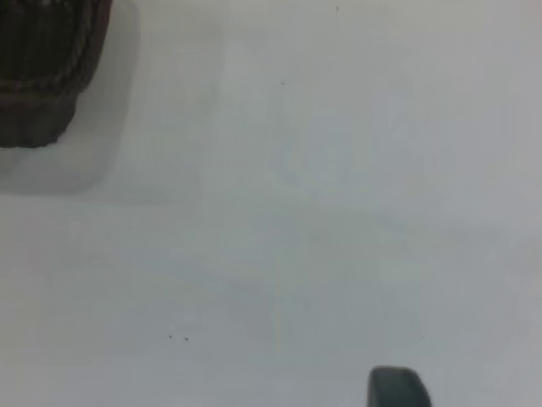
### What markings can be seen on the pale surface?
a few tiny dark specks

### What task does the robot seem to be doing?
unclear, perhaps approaching a dark object

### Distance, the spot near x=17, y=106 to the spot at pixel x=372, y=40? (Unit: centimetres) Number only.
29.5

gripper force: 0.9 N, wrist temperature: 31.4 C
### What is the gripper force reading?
0.9 N

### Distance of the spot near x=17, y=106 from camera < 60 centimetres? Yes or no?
Yes.

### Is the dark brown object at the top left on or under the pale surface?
on

